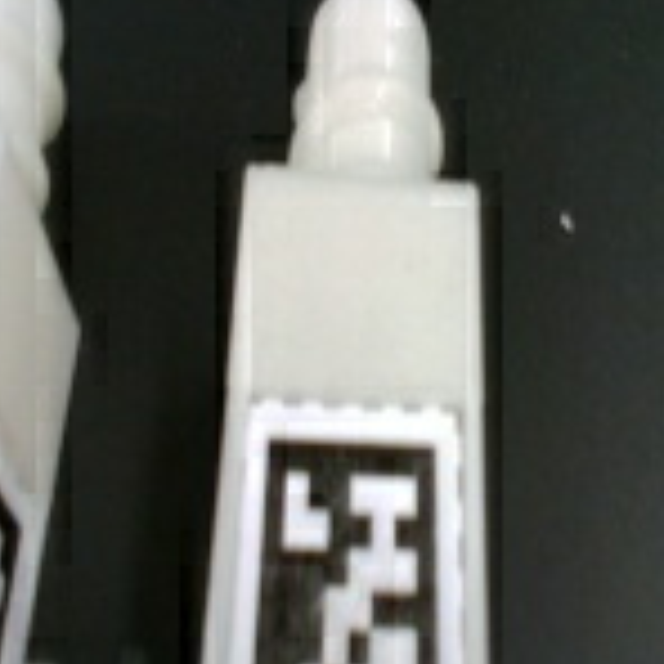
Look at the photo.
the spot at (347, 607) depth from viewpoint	3.0 inches
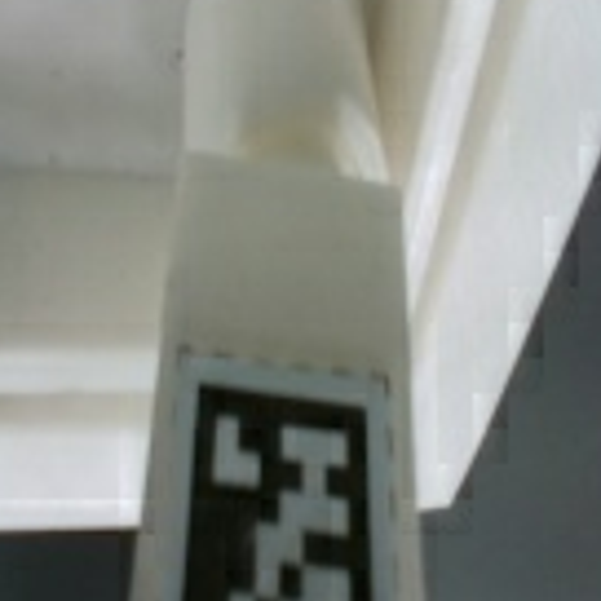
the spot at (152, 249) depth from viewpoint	5.4 inches
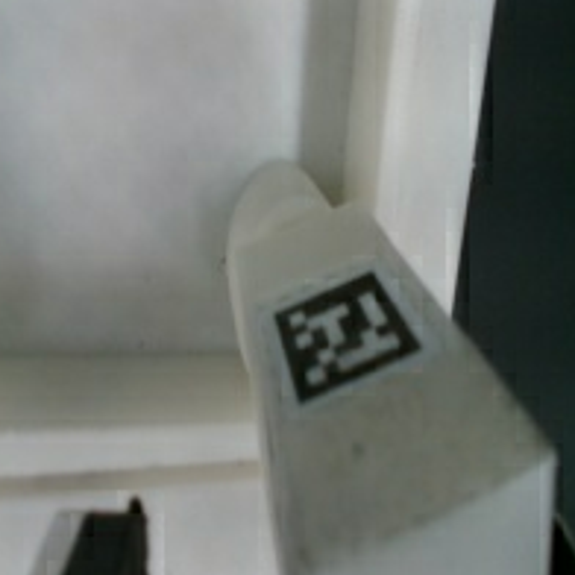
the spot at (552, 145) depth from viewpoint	6.5 inches
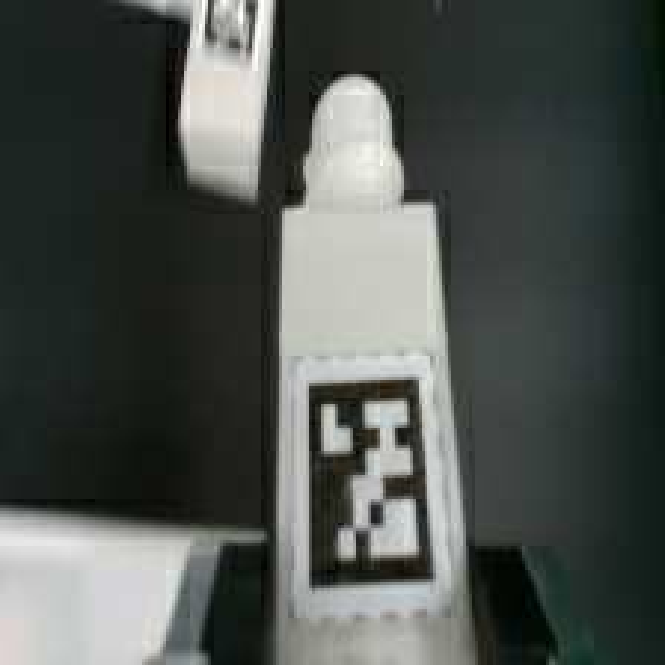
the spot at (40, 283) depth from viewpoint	7.7 inches
